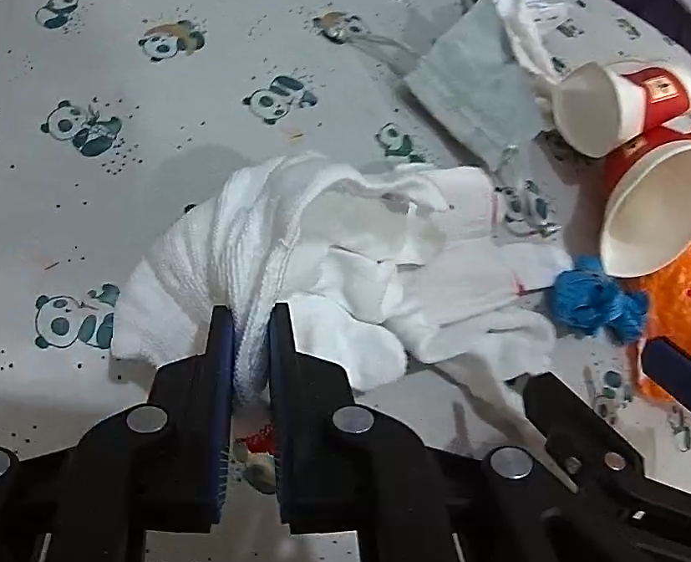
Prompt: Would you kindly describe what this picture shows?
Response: A black gripper is closing on a bundle of white ribbed fabric on a panda-patterned surface, with paper cups and other small items nearby.

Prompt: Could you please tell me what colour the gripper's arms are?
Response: Mostly black

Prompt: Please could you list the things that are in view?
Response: There is white fabric, a pale face mask, two paper cups, a crumpled blue item, something orange and a gripper on a patterned cloth.

Prompt: How much farther away does the point at 543,233 sit than the spot located at 224,263? Round it.
Response: 12 centimetres behind.

